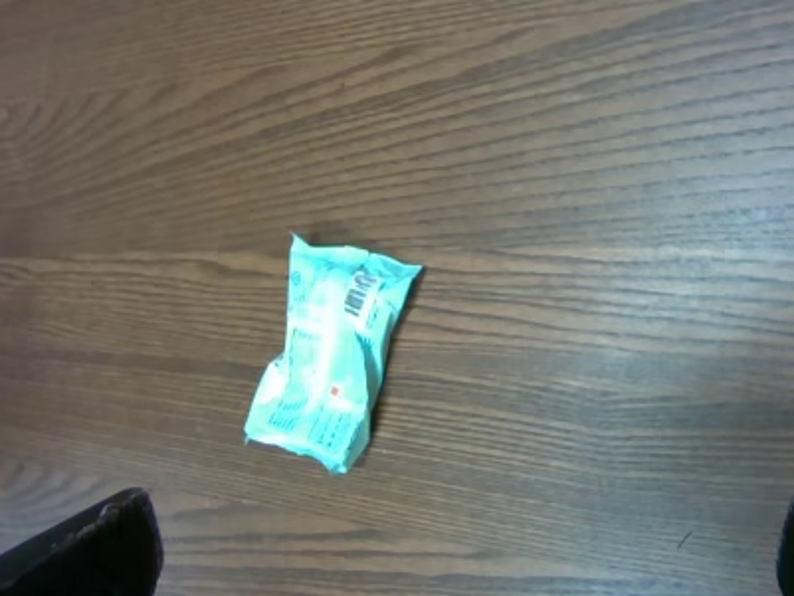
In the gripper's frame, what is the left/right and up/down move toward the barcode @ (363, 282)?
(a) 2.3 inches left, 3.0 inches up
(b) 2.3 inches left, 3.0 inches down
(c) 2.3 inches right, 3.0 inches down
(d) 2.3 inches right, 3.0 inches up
(b)
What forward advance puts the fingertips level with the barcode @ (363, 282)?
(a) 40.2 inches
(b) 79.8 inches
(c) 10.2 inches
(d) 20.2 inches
(c)
